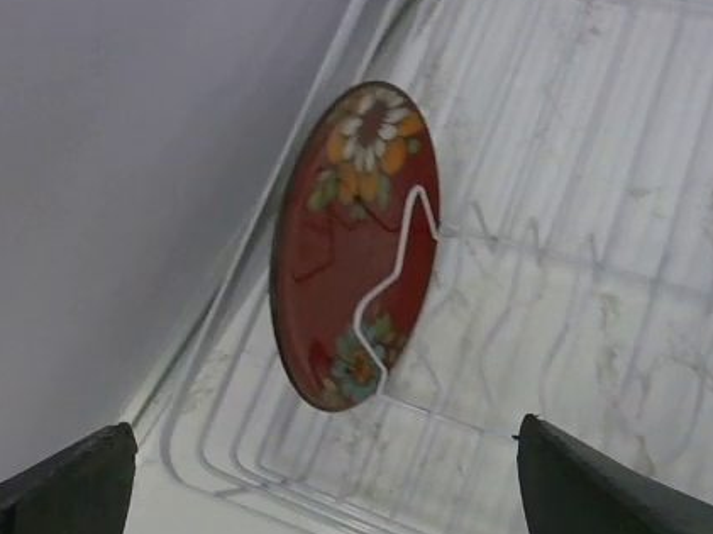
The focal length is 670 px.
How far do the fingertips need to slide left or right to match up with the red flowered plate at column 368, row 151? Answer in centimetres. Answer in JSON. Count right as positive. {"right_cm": 2.0}
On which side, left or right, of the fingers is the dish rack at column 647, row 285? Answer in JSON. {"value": "right"}
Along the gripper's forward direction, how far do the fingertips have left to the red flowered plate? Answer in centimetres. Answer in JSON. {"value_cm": 20.0}
